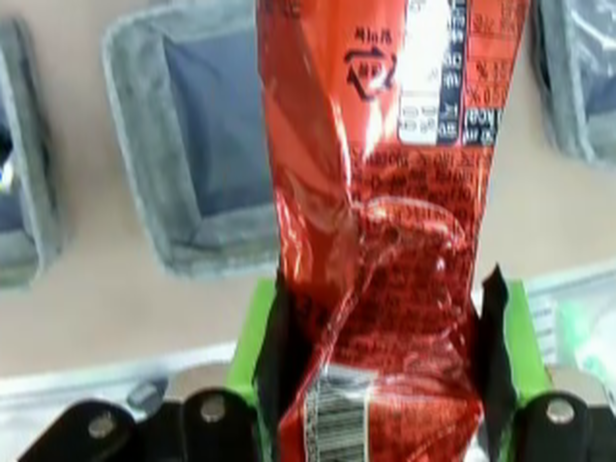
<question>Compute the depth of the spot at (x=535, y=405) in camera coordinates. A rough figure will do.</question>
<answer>4 inches.</answer>
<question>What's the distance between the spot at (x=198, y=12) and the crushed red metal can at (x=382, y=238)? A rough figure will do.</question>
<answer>20 inches.</answer>
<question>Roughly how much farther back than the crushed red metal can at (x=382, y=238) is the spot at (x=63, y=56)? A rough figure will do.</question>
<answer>18 inches.</answer>
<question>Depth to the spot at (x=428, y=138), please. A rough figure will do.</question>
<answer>4 inches.</answer>
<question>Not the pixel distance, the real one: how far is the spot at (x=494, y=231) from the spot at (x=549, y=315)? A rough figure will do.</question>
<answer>10 inches.</answer>
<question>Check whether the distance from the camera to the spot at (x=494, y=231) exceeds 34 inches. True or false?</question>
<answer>False.</answer>
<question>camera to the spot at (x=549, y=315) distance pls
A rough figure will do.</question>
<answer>34 inches.</answer>
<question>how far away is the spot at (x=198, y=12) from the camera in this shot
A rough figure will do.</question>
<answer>22 inches.</answer>
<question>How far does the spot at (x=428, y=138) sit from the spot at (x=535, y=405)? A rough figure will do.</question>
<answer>2 inches.</answer>
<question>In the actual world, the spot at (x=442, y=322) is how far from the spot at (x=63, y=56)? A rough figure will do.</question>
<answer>21 inches.</answer>
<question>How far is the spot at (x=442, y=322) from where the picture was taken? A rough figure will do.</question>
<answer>5 inches.</answer>
